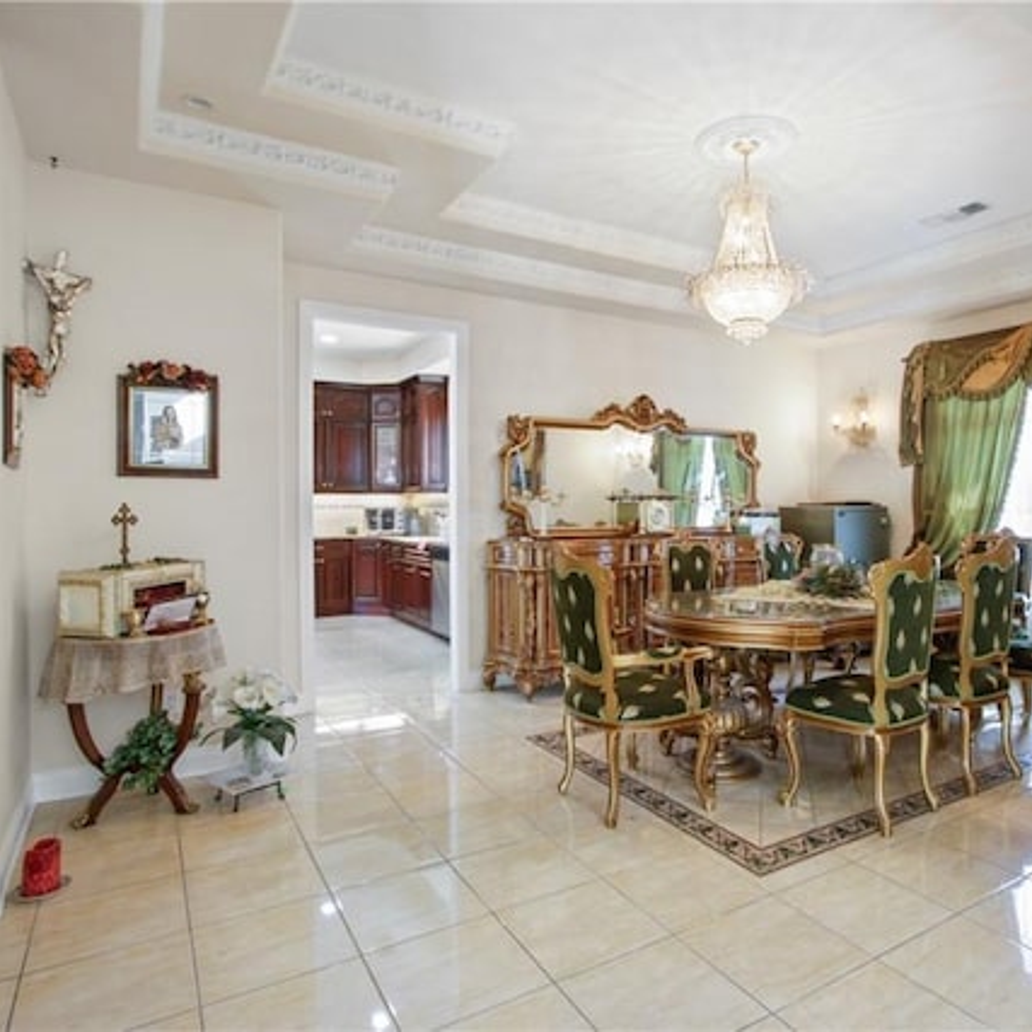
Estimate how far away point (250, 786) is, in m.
3.265
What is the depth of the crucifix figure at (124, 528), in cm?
322.3
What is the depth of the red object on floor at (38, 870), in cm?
245.7
